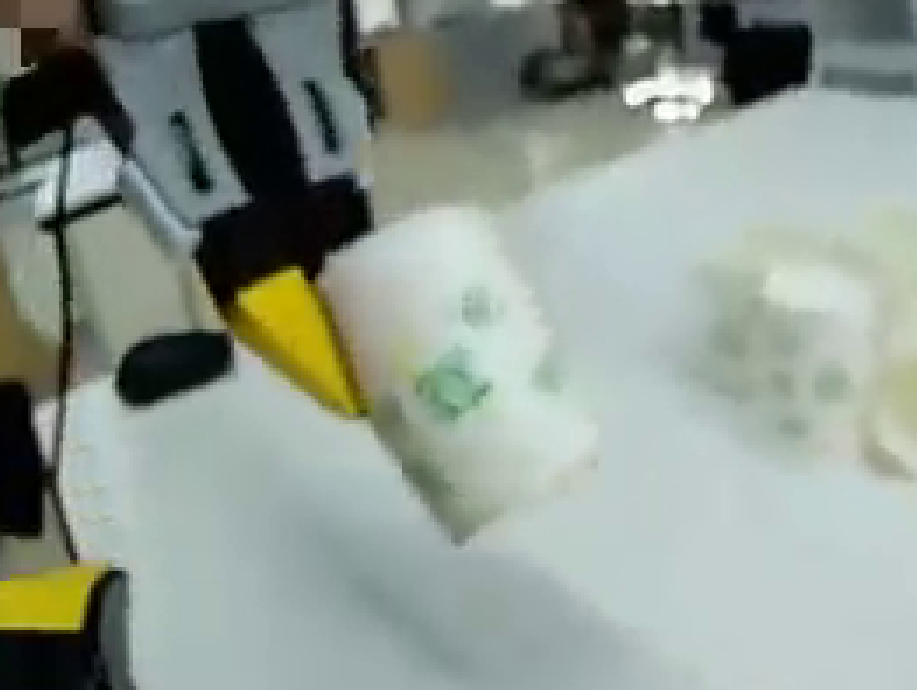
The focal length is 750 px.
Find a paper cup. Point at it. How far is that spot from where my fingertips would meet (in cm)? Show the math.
Where the fingertips would meet: pixel (614, 561), depth ≈ 12.8 cm
Paper cup: pixel (449, 341), depth ≈ 19.7 cm
Forward = object depth − fingertip depth = 19.7 − 12.8 = 6.9 cm
Right of the fingertips ≈ -3.9 cm
Down from the fingertips ≈ -3.3 cm
Total distance = √(forward² + right² + down²) = √(6.9² + (-3.9)² + (-3.3)²) = 8.6 cm
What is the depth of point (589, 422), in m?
0.21
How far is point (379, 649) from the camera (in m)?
0.26
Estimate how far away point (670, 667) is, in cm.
24.0
